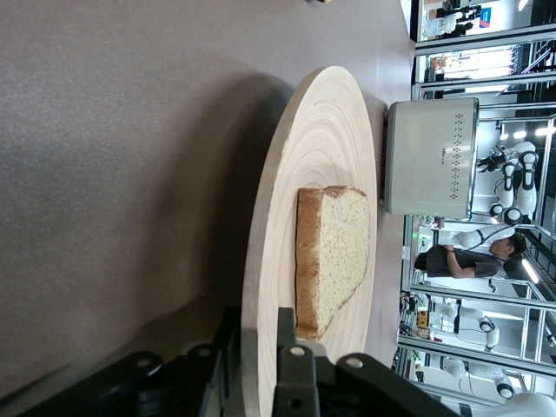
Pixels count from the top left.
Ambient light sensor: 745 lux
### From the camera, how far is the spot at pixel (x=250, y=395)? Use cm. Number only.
13.4

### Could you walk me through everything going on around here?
A slice of bread lies on a round wooden plate on a tabletop, with a black gripper reaching in at the edge and a pale box with rows of dark dots nearby. In the background, a person in dark clothes is seated among white robot arms and metal frames. The whole view is turned on its side.

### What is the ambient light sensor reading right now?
The ambient light sensor reads 745 lux.

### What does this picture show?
It shows a sideways view of a slice of bread on a wooden plate beside a black gripper, with a robot lab in the background.

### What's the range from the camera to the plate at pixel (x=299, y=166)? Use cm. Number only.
22.3

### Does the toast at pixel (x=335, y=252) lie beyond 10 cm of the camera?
yep

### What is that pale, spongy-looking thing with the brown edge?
It is a slice of bread.

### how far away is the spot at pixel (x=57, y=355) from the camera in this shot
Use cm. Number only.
10.8

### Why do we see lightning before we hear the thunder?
Light travels much faster than sound, so the flash reaches us first.

